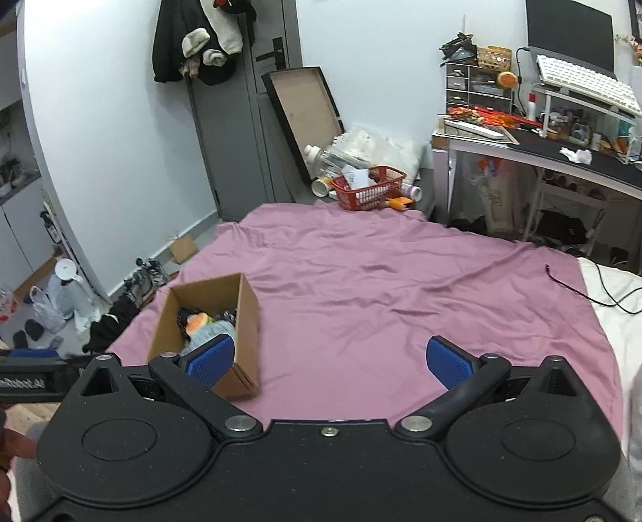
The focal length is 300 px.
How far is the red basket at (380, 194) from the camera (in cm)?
88.7
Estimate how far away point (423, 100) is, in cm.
96.4
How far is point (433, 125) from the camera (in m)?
1.006
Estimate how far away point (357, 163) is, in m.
0.937
